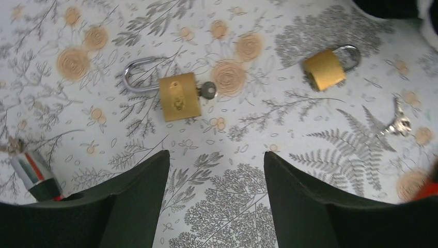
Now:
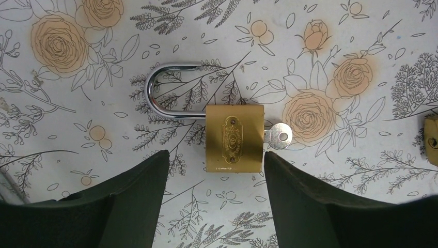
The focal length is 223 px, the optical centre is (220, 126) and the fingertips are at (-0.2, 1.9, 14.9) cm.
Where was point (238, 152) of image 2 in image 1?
[182, 102]
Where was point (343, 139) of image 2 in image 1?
[255, 88]
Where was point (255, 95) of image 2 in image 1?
[190, 70]
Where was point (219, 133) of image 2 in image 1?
[168, 93]
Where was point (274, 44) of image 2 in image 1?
[195, 38]
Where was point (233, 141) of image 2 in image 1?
[177, 96]
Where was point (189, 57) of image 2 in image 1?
[147, 55]
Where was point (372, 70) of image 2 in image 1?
[258, 41]
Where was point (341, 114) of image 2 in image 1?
[248, 72]
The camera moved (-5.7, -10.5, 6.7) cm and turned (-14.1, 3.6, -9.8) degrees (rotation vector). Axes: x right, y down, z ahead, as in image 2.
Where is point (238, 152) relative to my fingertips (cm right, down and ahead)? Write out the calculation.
Match in image 1: (182, 102)
Lens distortion: small
Corrected for the turn = (182, 102) rotated by (14.1, -3.6, 9.8) degrees = (174, 35)
Shift in y = 35 - 152 = -117 px
Pixels from centre = 35 - 126 = -91 px
Depth = (focal length * move down - pixels from centre * move ahead) / shift = (223 * (-10.5) - (-91) * 6.7) / (-117) = (-2341.5 - (-609.7)) / (-117) = -1731.8 / (-117) = 14.8 cm
Right of the camera = (x - centre x) * depth / focal length = (238 - 220) * 14.8 / 223 = 1.2 cm
Down from the camera = (y - centre y) * depth / focal length = (152 - 126) * 14.8 / 223 = 1.7 cm
Offset = (right, down, depth) - fingertips = (1.2, 1.7, 14.8) - (-0.2, 1.9, 14.9) = (1.4, -0.2, -0.1) cm
Between the fingers? yes
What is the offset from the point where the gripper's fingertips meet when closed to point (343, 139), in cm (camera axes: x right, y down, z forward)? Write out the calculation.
Match in image 1: (255, 88)
Lens distortion: small
Corrected for the turn = (255, 88) rotated by (14.1, -3.6, 9.8) degrees = (254, 35)
Shift in y = 35 - 139 = -104 px
Pixels from centre = 35 - 126 = -91 px
Depth = (focal length * move down - pixels from centre * move ahead) / shift = (223 * (-10.5) - (-91) * 6.7) / (-104) = (-2341.5 - (-609.7)) / (-104) = -1731.8 / (-104) = 16.7 cm
Right of the camera = (x - centre x) * depth / focal length = (343 - 220) * 16.7 / 223 = 9.2 cm
Down from the camera = (y - centre y) * depth / focal length = (139 - 126) * 16.7 / 223 = 1.0 cm
Offset = (right, down, depth) - fingertips = (9.2, 1.0, 16.7) - (-0.2, 1.9, 14.9) = (9.4, -0.9, 1.8) cm
Between the fingers? no
